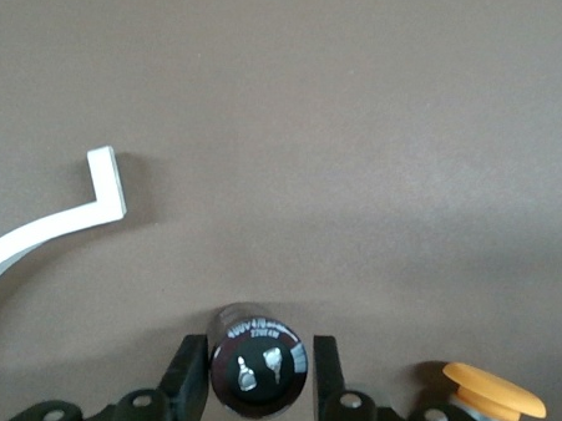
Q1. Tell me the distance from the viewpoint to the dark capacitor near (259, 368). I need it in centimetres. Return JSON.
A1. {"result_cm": 14.0}

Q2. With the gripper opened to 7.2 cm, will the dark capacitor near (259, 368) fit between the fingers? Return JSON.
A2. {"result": true}

